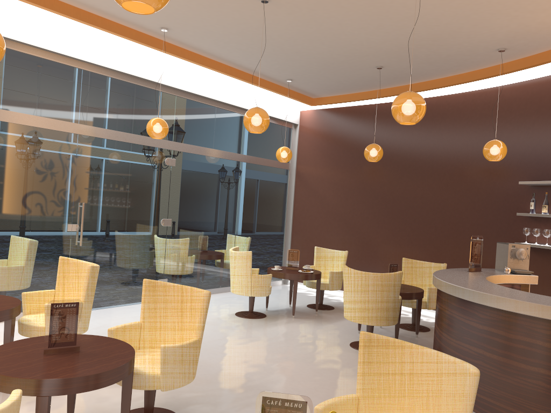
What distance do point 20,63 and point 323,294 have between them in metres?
5.67

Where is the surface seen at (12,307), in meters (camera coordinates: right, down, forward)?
(-2.24, 0.86, 4.06)

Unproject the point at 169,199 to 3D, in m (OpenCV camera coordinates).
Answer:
(-1.75, -0.11, 7.89)

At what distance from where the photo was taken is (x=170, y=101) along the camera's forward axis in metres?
7.80

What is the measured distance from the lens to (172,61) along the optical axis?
7.56 meters

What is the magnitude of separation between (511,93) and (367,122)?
274 cm

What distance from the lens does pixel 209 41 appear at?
688 centimetres

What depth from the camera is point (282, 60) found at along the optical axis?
755 cm

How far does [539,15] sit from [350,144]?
4.59 meters

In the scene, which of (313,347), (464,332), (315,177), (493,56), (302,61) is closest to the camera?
(464,332)

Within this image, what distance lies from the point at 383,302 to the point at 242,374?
193 centimetres

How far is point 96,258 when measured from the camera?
6.92 m

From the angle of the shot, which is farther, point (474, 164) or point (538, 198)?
point (474, 164)

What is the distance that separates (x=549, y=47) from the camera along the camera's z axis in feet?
20.4

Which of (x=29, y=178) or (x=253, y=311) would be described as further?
(x=253, y=311)

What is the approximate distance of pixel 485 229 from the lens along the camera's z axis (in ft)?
24.6

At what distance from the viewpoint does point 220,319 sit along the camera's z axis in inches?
273

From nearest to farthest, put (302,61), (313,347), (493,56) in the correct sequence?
(313,347) → (493,56) → (302,61)

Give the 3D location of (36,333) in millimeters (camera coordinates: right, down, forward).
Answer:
(-2157, 1145, 4313)

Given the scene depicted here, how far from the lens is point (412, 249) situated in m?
8.52

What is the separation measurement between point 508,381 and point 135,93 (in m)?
6.15

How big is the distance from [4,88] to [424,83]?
6.36 meters

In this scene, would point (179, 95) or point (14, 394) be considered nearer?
point (14, 394)
